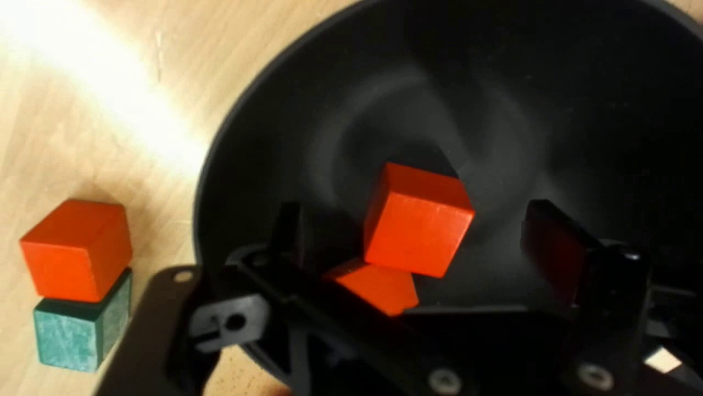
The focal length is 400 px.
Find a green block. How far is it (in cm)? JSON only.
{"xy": [79, 328], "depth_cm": 19.0}
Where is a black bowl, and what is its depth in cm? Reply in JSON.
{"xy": [547, 87], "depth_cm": 14.6}
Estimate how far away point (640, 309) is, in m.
0.086
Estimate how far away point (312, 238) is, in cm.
18.7
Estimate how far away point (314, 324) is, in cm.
8.8
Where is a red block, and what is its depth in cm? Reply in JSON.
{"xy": [420, 210], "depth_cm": 15.8}
